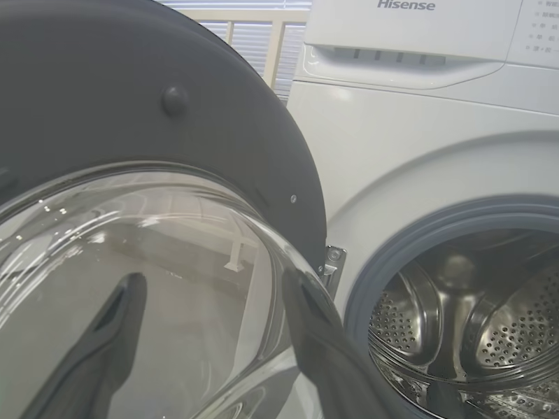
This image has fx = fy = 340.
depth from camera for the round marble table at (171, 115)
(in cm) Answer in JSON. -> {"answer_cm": null}
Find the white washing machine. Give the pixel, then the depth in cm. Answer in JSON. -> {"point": [406, 128], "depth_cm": 36.6}
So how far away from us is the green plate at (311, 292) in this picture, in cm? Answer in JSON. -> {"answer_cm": null}
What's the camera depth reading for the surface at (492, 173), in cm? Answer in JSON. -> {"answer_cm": 36.4}
